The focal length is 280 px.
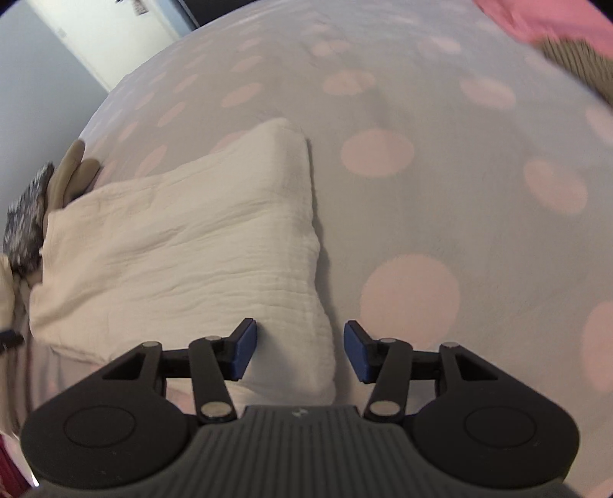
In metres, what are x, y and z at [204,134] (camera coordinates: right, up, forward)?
(-0.143, 0.191, 0.391)

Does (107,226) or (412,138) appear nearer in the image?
(412,138)

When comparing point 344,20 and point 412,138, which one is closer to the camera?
point 412,138

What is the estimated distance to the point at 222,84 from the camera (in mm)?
466

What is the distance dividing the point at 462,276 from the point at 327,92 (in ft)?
0.962

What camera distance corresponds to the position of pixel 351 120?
0.296 meters

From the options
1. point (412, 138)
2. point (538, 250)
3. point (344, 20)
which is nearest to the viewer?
point (538, 250)

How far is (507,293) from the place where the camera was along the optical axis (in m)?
0.170

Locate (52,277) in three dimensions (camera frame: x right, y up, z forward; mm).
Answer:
(-379, -26, 320)

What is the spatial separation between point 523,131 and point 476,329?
226 millimetres

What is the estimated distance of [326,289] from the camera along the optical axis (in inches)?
8.77

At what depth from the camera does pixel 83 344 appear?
0.840ft

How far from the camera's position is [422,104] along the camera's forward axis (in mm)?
274

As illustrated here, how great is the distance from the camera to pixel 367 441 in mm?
45

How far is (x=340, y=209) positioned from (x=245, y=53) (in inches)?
20.68

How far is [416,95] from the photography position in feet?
0.929

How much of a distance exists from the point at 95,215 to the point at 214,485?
401mm

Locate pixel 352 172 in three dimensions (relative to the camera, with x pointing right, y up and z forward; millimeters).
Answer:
(51, 84, 263)

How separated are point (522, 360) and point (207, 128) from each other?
1.562ft

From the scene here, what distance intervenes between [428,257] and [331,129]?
186 millimetres

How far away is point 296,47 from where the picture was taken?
17.56 inches

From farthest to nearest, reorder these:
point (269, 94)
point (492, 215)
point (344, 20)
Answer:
point (344, 20) > point (269, 94) > point (492, 215)

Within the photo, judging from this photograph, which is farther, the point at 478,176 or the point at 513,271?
the point at 478,176
